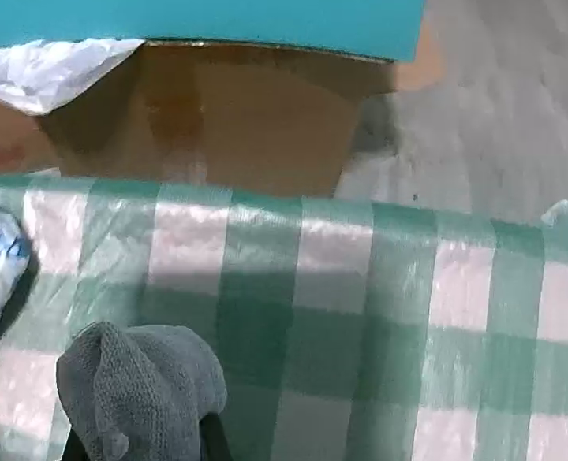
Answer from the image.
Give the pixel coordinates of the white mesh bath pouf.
This image doesn't seem to have a white mesh bath pouf in it.

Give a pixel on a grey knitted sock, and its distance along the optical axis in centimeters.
(139, 414), 9 centimetres

